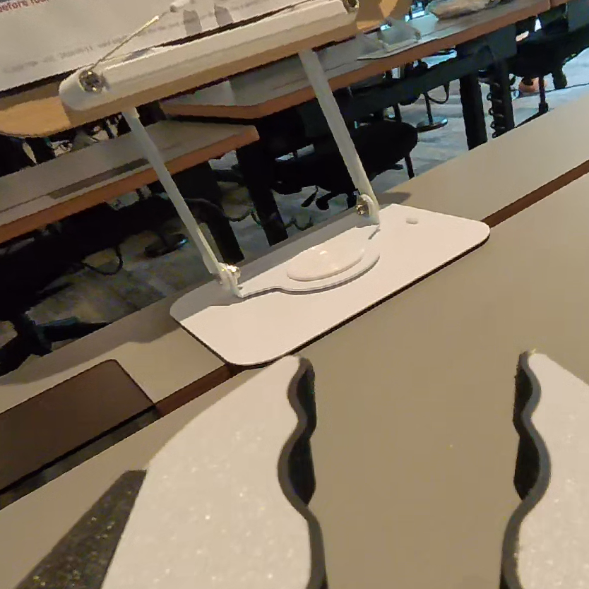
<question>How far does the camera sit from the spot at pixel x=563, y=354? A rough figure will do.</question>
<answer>28 cm or so.</answer>
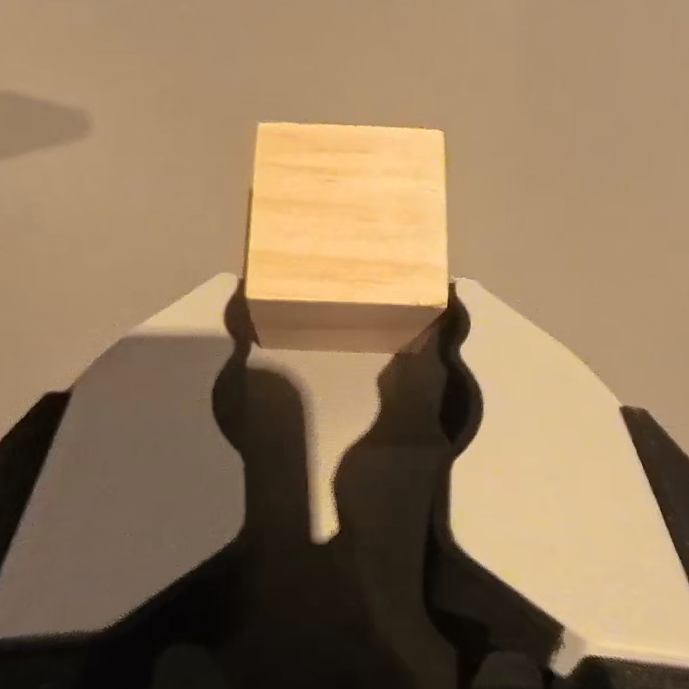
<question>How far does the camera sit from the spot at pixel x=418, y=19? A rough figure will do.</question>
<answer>18 cm or so.</answer>
